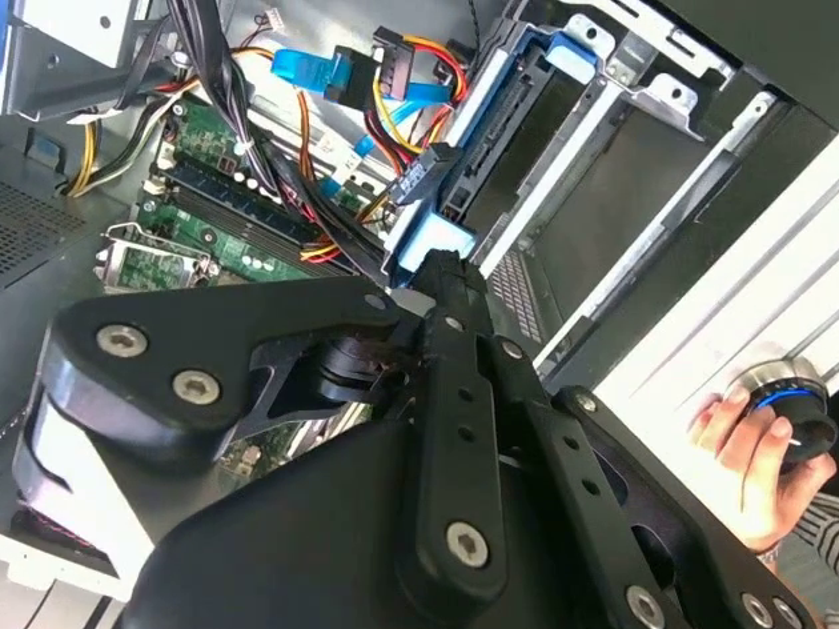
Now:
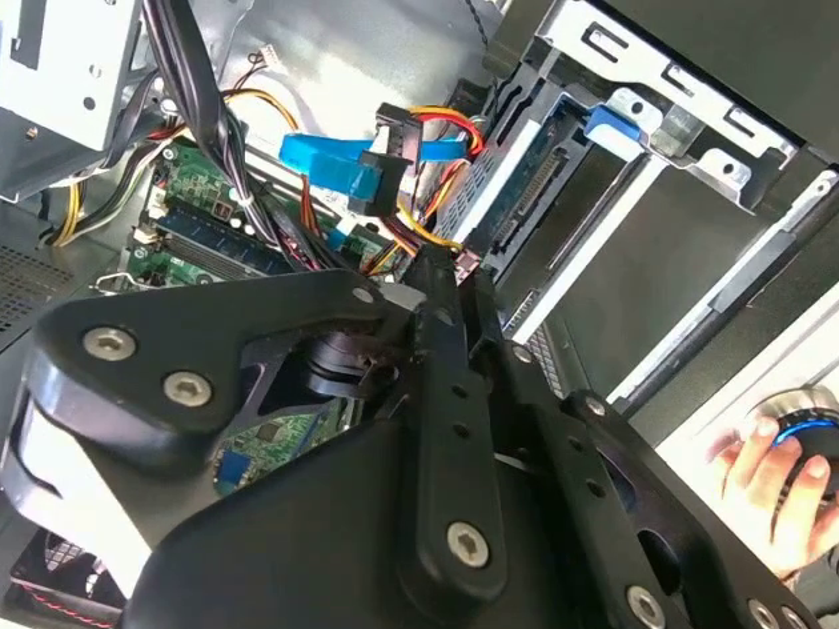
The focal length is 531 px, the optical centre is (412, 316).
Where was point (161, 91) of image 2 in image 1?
[172, 47]
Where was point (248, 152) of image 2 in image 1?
[252, 110]
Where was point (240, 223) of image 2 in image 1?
[243, 177]
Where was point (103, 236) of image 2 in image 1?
[115, 190]
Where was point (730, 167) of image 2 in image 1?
[678, 92]
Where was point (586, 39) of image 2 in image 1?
out of view
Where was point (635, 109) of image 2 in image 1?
[590, 35]
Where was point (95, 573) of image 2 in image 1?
hidden
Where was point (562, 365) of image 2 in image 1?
[541, 311]
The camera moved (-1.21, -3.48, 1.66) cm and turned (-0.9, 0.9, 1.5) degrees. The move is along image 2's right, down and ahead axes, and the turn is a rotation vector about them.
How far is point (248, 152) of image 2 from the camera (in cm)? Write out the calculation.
Match in image 1: (252, 110)
Lens distortion: small
With the camera's turn undone = (252, 110) rotated by (0.9, -0.9, -1.5) degrees = (236, 104)
Disparity in y = 104 − 152 = -48 px
Pixels from centre = 104 − 316 = -212 px
Depth = (focal length × move down − pixels from centre × move ahead) ÷ disparity = (531 × (-3.48) − (-212) × 1.66) ÷ (-48) = (-1847.88 − (-351.92)) ÷ (-48) = -1495.96 ÷ (-48) = 31.2 cm
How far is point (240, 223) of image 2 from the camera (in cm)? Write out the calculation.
Match in image 1: (243, 177)
Lens distortion: small
With the camera's turn undone = (243, 177) rotated by (0.9, -0.9, -1.5) degrees = (229, 172)
Disparity in y = 172 − 223 = -51 px
Pixels from centre = 172 − 316 = -144 px
Depth = (focal length × move down − pixels from centre × move ahead) ÷ disparity = (531 × (-3.48) − (-144) × 1.66) ÷ (-51) = (-1847.88 − (-239.04)) ÷ (-51) = -1608.84 ÷ (-51) = 31.5 cm
